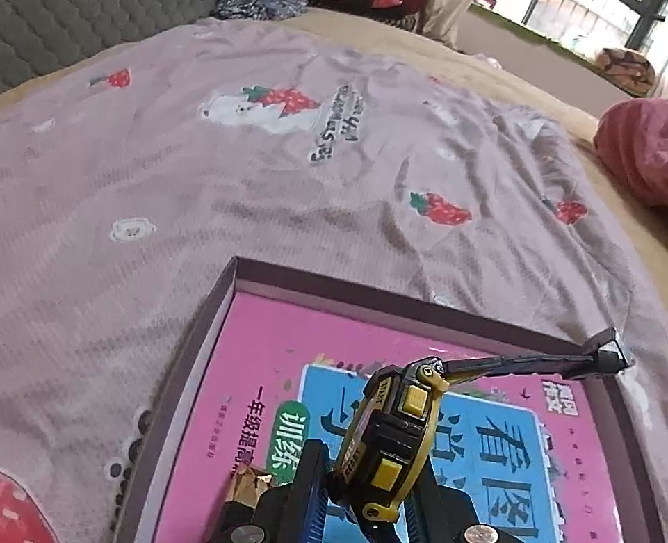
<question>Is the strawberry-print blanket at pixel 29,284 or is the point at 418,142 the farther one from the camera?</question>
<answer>The point at 418,142.</answer>
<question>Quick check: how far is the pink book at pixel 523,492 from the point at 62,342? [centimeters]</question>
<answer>30.1 centimeters.</answer>
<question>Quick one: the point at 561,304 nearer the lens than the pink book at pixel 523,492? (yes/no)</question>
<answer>No.</answer>
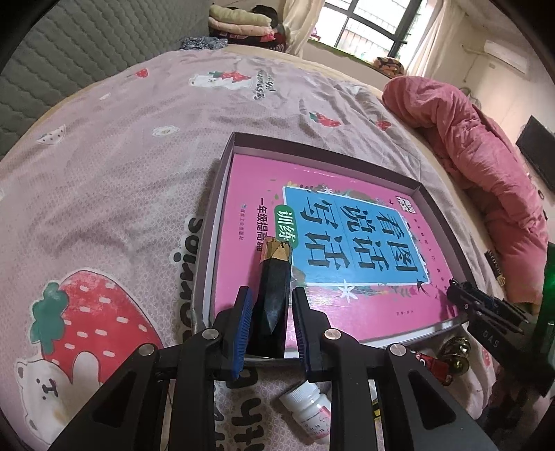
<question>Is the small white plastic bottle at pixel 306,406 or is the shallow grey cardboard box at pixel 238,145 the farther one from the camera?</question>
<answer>The shallow grey cardboard box.</answer>
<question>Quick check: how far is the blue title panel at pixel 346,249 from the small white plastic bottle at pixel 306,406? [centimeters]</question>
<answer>13.8 centimeters.</answer>
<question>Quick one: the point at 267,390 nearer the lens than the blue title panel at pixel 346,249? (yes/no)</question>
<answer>Yes.</answer>
